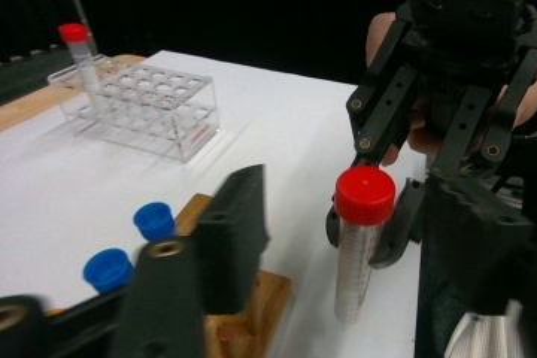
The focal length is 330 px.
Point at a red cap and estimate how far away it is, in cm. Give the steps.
Location: (366, 185)
Edge pixels: (334, 195), (394, 195)
Size in pixels = 394 - 334 = 60 px
Physical size ~ 2.0 cm
Depth = focal length * physical size / size in pixels = 330 * 2.0 / 60 = 11.0 cm
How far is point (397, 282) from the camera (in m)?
0.271
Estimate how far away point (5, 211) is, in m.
0.298
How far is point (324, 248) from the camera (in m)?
0.293
